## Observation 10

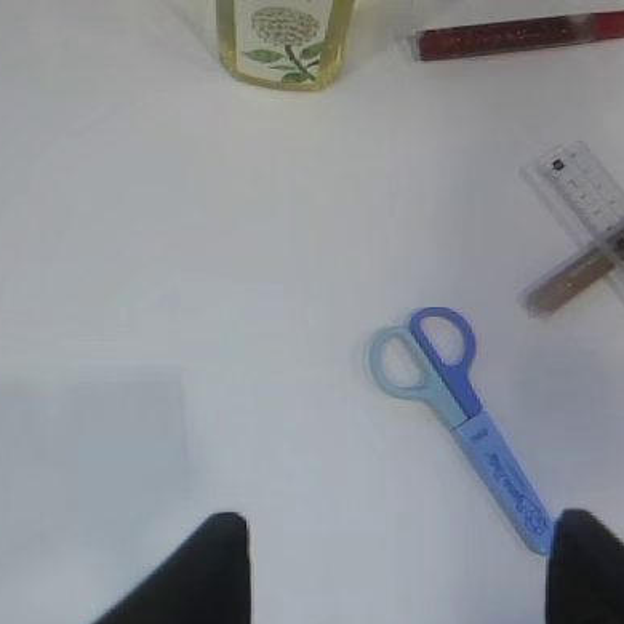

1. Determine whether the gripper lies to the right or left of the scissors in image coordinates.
Left
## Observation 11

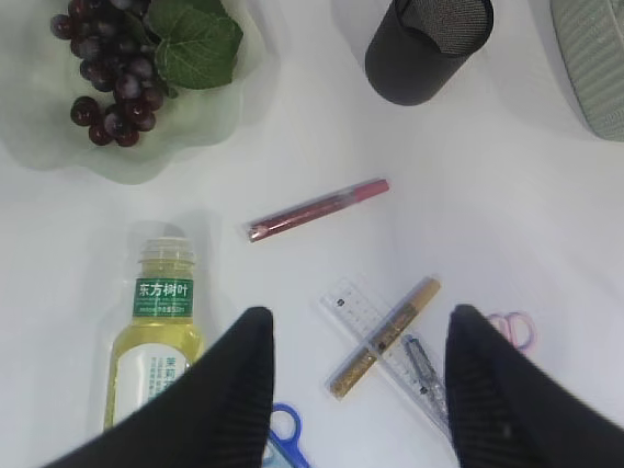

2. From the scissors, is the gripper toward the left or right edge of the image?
Left
